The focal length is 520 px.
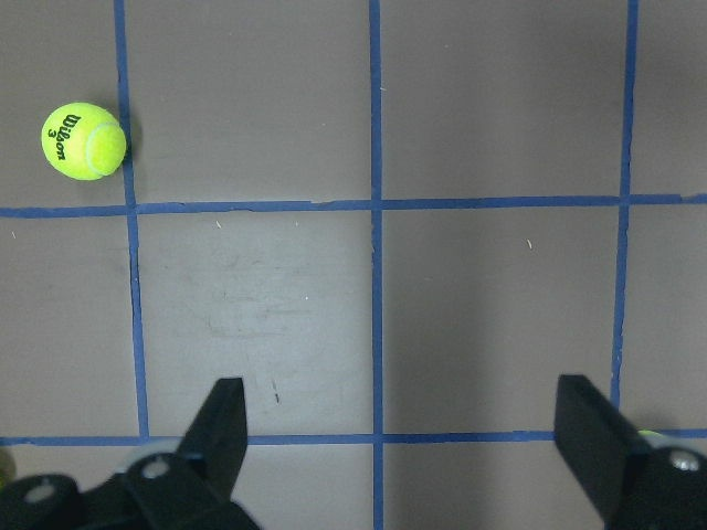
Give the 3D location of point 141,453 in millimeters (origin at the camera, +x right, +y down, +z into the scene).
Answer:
(-224, 193, 524)

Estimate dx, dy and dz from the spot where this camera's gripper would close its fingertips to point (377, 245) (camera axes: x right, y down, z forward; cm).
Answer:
(0.3, -5.6, 34.4)

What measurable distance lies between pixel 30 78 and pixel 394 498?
54.5cm

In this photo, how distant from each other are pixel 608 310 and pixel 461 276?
0.491 feet

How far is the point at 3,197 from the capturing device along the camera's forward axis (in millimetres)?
499

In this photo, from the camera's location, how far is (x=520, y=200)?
49.8cm

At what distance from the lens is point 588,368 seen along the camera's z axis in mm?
516

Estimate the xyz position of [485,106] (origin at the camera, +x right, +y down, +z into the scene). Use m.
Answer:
(0.116, -0.148, 0.488)

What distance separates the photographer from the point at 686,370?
0.515 meters

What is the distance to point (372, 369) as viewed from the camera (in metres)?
0.516

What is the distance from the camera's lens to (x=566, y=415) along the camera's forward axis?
0.137m

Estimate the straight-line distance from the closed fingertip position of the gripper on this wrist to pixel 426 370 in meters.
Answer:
0.367

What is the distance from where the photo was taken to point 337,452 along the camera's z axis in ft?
1.727

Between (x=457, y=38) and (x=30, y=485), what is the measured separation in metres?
0.486

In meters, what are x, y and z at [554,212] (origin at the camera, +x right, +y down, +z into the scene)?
(0.185, -0.049, 0.499)

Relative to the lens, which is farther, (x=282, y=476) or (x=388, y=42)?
(x=282, y=476)

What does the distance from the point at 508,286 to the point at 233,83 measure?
0.328 metres

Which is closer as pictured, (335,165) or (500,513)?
(335,165)

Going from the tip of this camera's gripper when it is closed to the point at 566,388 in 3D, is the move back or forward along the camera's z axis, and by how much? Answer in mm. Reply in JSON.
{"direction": "back", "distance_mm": 22}

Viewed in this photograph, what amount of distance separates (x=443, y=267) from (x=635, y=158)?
0.210m

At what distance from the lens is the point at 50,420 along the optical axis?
1.722 feet

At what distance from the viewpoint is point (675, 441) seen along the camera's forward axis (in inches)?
20.58

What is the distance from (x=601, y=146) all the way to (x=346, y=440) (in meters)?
0.381

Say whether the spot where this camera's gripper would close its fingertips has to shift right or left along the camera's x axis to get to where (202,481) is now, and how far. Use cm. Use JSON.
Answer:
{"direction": "left", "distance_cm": 4.2}
